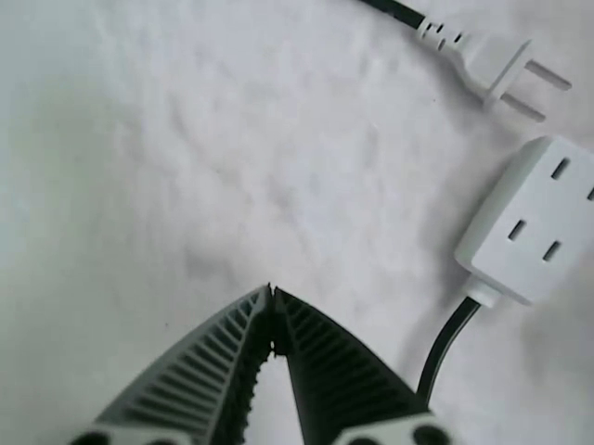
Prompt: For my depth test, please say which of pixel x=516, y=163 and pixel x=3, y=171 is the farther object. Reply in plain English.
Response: Between pixel x=516, y=163 and pixel x=3, y=171, the one lying at greater depth is pixel x=3, y=171.

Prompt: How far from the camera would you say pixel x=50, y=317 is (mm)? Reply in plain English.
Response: By my estimate, pixel x=50, y=317 is 178 mm from the camera.

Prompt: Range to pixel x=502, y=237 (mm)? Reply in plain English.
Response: Pixel x=502, y=237 is at a depth of 129 mm.

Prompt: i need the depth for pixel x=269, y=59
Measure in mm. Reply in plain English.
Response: From where the picture was taken, pixel x=269, y=59 is about 163 mm away.

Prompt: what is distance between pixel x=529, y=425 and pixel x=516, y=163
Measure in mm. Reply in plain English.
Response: The estimated distance from pixel x=516, y=163 to pixel x=529, y=425 is 90 mm.

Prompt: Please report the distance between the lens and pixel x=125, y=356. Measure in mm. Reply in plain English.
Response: In camera coordinates, pixel x=125, y=356 has a depth of 171 mm.

